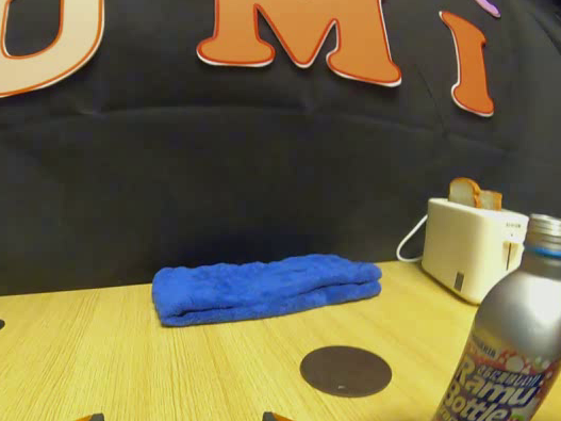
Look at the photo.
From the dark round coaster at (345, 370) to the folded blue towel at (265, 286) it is 22 cm.
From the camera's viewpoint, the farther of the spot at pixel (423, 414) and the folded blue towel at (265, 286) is the folded blue towel at (265, 286).
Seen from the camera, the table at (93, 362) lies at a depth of 30 cm.
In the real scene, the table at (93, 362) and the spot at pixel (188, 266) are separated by 28 cm, point to point.
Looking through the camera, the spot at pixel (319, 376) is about 32 cm away.
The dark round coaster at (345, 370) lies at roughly 33 cm from the camera.
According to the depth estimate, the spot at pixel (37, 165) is 42 cm from the camera.
